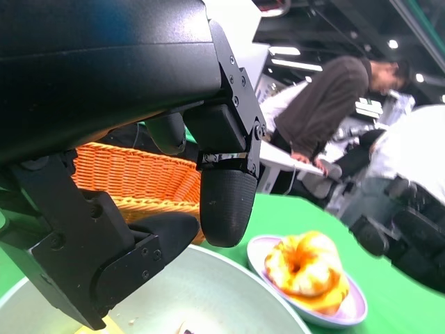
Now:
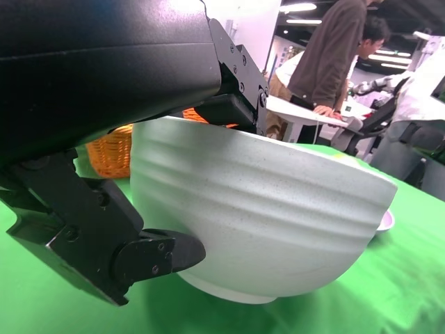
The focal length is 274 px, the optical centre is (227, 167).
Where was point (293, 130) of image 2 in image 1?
[270, 174]
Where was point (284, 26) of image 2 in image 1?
[270, 65]
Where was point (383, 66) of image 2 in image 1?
[358, 113]
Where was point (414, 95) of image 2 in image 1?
[387, 154]
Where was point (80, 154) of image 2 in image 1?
hidden
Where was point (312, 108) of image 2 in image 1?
[290, 152]
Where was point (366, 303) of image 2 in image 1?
out of view
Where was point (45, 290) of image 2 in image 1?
out of view
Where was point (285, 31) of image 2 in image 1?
[269, 70]
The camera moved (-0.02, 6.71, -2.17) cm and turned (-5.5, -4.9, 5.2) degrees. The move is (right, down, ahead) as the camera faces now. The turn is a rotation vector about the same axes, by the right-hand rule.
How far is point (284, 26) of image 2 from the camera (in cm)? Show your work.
In image 1: (270, 65)
Lens distortion: small
With the camera's turn undone = (270, 65) rotated by (5.5, 4.9, -5.2) degrees = (285, 27)
Shift in x = 285 - 284 = 1 px, too small to triangulate
Depth ≈ 566.3 cm
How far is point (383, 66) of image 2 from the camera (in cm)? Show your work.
In image 1: (358, 113)
Lens distortion: small
With the camera's turn undone = (358, 113) rotated by (5.5, 4.9, -5.2) degrees = (385, 68)
Shift in x = 385 - 383 = 2 px, too small to triangulate
Depth ≈ 537.3 cm
